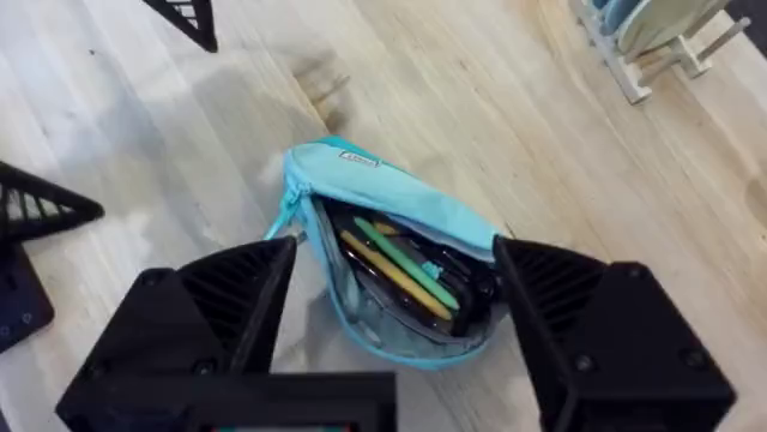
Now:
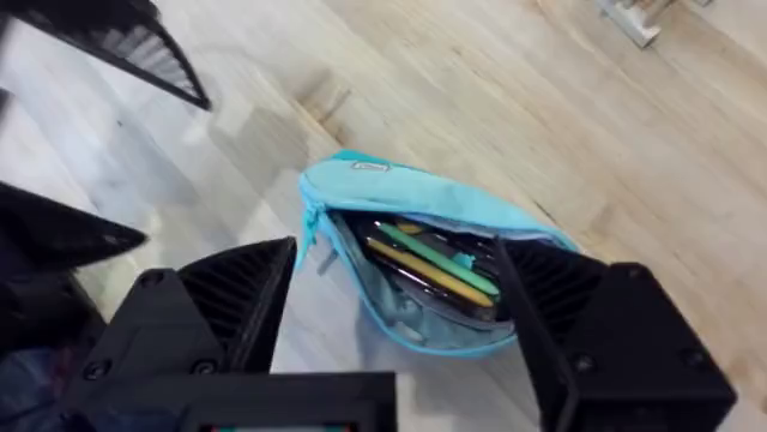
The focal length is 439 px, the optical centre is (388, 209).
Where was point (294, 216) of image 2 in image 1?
[269, 193]
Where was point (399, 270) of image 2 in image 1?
[367, 268]
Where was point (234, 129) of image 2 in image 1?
[219, 86]
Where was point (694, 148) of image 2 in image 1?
[659, 207]
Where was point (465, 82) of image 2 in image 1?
[464, 96]
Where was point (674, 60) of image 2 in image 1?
[657, 122]
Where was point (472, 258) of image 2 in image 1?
[440, 270]
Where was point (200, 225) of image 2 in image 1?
[163, 180]
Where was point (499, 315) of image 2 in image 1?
[454, 329]
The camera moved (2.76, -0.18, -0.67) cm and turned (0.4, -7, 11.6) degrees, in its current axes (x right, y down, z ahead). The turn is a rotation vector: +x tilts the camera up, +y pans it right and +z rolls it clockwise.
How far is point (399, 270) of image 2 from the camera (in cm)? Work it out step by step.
In image 1: (367, 268)
Lens distortion: small
With the camera's turn undone = (367, 268) rotated by (-0.4, 7, -11.6) degrees = (433, 269)
Shift in x = 433 - 399 = 34 px
Pixels from centre = 433 - 388 = 45 px
Depth = (focal length × move right - pixels from centre × move ahead) / shift = (439 × 2.76 - 45 × (-0.67)) / 34 = (1211.64 - (-30.15)) / 34 = 1241.79 / 34 = 36.5 cm
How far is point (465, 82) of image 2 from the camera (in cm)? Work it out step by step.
In image 1: (464, 96)
Lens distortion: small
With the camera's turn undone = (464, 96) rotated by (-0.4, 7, -11.6) degrees = (495, 78)
Shift in x = 495 - 465 = 30 px
Pixels from centre = 495 - 388 = 107 px
Depth = (focal length × move right - pixels from centre × move ahead) / shift = (439 × 2.76 - 107 × (-0.67)) / 30 = (1211.64 - (-71.69)) / 30 = 1283.33 / 30 = 42.8 cm
